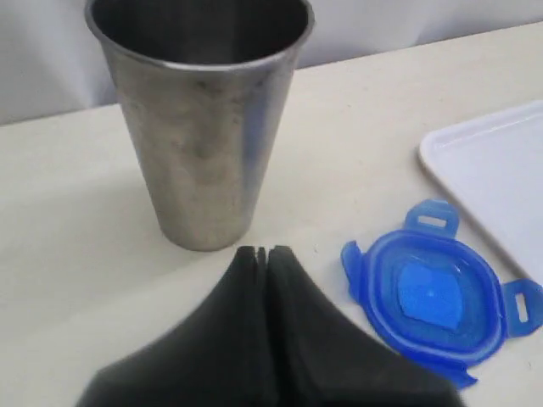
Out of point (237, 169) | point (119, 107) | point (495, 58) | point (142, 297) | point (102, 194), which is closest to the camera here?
point (237, 169)

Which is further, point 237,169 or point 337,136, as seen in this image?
point 337,136

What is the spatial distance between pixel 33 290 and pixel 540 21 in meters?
0.60

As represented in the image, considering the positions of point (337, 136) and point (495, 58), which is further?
point (495, 58)

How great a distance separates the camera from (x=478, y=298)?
24.7cm

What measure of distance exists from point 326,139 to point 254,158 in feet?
0.48

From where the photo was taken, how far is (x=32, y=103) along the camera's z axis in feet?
1.00

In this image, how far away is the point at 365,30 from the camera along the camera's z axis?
40.5 cm

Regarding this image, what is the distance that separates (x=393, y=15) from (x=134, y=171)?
0.945 feet

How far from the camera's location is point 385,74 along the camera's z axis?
0.40 meters

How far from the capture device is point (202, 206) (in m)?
0.21

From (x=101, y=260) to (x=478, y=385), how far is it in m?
0.22

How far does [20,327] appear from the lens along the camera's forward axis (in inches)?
8.49

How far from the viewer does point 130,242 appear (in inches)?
10.02

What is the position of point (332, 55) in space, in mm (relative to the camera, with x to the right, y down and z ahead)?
(61, -126, 407)

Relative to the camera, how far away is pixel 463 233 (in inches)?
11.10

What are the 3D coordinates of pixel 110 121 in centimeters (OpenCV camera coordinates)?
(-12.2, -4.8, 32.2)

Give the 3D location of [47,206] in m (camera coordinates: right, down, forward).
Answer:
(-0.140, 0.014, 0.266)

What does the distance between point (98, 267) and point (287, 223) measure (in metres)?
0.12

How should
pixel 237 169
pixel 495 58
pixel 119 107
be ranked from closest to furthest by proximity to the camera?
pixel 237 169
pixel 119 107
pixel 495 58

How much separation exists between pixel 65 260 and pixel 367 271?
0.18 m

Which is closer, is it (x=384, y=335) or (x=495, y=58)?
(x=384, y=335)

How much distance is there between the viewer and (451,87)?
0.39m
